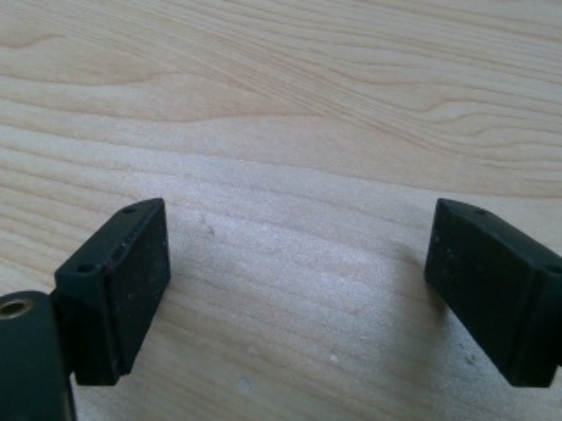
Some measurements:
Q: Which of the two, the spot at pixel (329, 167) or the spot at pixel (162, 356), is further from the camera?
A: the spot at pixel (329, 167)
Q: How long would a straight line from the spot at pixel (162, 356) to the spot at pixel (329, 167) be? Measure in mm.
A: 72 millimetres
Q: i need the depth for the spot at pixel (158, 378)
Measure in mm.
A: 91 millimetres
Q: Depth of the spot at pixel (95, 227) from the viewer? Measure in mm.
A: 109 millimetres
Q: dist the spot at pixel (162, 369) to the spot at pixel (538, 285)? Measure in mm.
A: 81 millimetres
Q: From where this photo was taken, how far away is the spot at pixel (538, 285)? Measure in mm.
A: 62 millimetres
